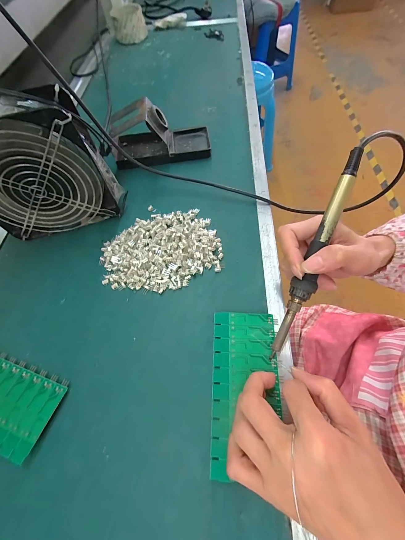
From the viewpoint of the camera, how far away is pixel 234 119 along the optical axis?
0.440m

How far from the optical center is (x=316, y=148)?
1539 mm

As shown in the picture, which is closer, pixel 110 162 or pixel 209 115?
pixel 110 162

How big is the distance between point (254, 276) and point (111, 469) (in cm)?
23.0

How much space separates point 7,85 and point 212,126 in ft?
2.041

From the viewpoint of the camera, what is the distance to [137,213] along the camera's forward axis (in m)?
0.339

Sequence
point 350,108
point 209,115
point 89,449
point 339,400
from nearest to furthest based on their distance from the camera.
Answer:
1. point 339,400
2. point 89,449
3. point 209,115
4. point 350,108

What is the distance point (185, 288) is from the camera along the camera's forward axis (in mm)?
277

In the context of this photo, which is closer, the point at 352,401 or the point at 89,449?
the point at 89,449

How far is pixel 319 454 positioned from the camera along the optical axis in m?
0.137

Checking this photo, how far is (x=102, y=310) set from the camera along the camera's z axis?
0.271 meters

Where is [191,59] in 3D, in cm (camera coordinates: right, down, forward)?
(-2.7, -52.5, 57.4)

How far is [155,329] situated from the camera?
0.849 ft

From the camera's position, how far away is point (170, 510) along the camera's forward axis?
181 millimetres

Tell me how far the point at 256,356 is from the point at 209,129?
392 mm

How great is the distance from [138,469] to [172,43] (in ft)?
2.920

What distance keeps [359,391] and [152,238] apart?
1.100 ft

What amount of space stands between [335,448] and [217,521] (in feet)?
0.386

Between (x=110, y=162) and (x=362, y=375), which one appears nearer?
(x=362, y=375)

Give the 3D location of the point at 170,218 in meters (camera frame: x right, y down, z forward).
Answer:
(-0.045, -0.071, 0.321)

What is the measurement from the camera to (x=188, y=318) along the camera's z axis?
10.31 inches

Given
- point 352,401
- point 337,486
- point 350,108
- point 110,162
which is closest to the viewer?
point 337,486

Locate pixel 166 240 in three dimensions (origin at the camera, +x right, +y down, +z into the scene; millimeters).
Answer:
(-47, -39, 304)
